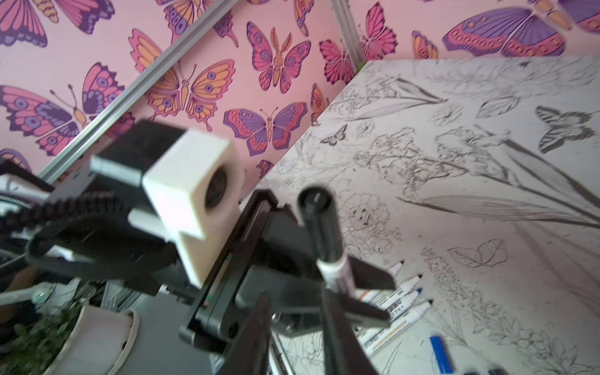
**Question:** In 3D, how far are the fingertips from the white pen near (x=378, y=341)? In inches, please. Number only.
**Answer:** 11.0

